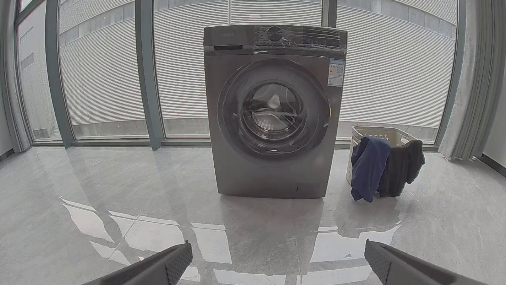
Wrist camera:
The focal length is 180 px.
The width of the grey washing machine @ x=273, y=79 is 577 mm.
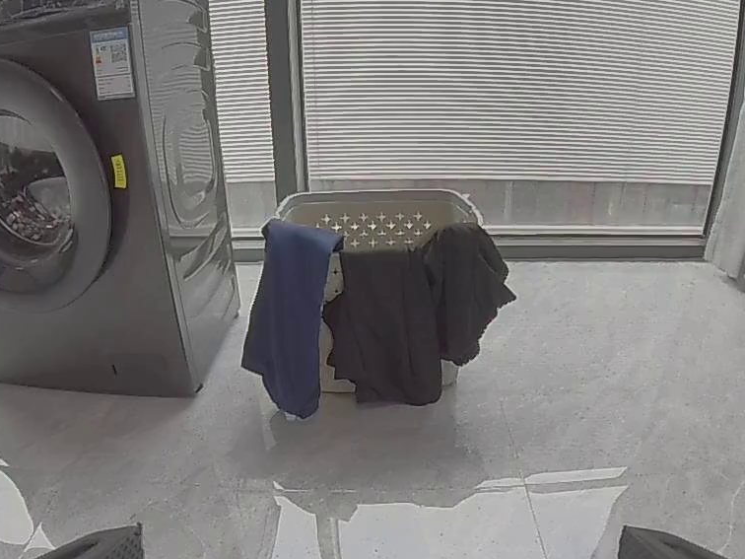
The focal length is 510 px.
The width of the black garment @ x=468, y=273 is 127 mm.
